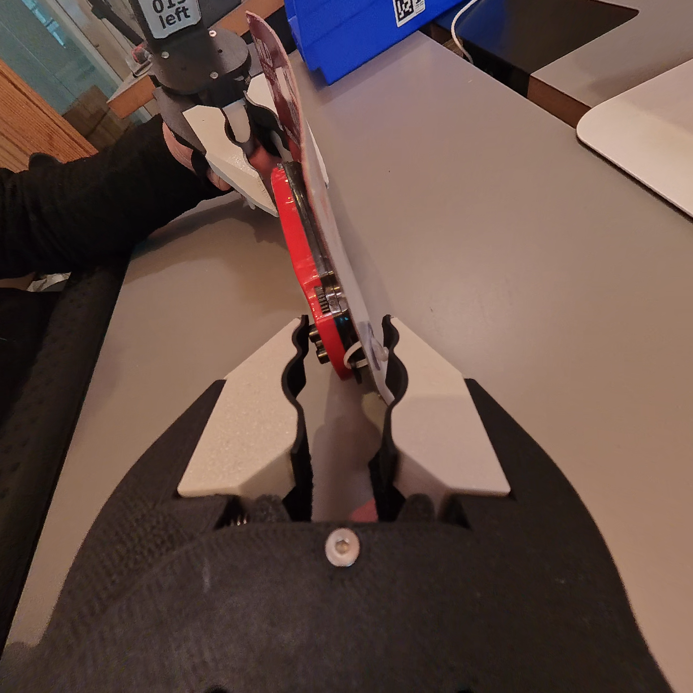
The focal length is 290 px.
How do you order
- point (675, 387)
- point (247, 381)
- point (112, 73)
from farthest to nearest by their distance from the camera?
point (112, 73), point (675, 387), point (247, 381)

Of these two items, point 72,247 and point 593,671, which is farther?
point 72,247

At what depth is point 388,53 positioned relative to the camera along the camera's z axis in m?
0.417

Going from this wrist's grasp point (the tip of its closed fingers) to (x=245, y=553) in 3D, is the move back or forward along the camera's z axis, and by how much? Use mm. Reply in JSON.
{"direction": "back", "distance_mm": 104}

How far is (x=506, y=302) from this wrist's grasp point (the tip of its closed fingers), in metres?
0.102

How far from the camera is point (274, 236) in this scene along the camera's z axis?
312mm

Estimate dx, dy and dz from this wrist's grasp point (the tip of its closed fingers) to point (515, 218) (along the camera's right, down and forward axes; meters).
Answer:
(0.119, -0.075, 0.052)

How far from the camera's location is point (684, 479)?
116 mm

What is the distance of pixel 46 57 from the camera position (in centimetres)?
282.3

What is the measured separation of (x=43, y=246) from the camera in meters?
0.372

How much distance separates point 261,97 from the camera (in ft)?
0.717

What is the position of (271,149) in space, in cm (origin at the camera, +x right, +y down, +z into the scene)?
(-6.6, -17.4, 25.6)

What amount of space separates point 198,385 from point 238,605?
0.233m

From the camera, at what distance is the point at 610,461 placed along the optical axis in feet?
0.415

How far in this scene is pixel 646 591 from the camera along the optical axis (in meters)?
0.106

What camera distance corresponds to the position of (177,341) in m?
0.290

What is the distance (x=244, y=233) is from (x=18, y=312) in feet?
1.032

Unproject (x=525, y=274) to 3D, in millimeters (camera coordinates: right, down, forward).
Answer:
(112, -45, 182)

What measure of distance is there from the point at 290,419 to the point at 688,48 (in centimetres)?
38.7

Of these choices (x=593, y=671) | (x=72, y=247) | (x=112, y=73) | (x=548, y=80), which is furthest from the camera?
(x=112, y=73)

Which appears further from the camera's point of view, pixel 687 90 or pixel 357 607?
pixel 687 90

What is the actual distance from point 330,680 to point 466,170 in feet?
0.990

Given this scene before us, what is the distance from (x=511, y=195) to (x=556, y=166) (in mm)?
36

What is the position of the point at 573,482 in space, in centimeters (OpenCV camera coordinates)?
(10.0, 6.0, 12.8)

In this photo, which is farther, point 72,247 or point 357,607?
point 72,247

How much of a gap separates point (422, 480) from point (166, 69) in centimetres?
31.8

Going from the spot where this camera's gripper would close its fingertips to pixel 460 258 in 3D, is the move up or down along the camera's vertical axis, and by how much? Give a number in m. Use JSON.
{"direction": "up", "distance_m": 0.048}
